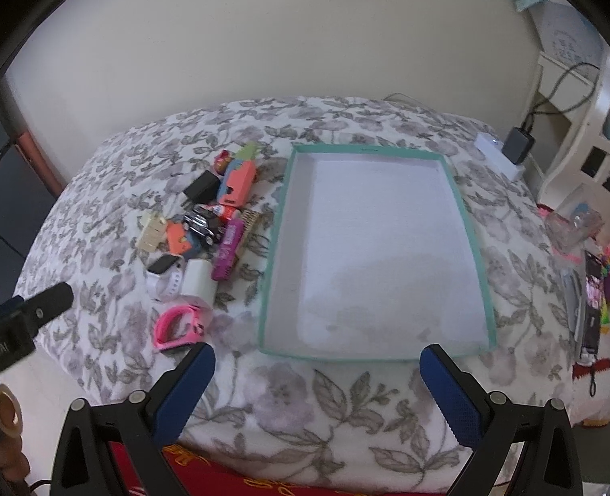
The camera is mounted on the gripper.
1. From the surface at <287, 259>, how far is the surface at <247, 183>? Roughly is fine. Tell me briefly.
I'd say 13 centimeters.
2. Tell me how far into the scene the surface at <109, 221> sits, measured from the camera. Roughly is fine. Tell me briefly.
37 centimeters, roughly.
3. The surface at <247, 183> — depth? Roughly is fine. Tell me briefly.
I'd say 33 centimeters.
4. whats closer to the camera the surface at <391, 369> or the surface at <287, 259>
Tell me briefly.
Looks like the surface at <391, 369>.
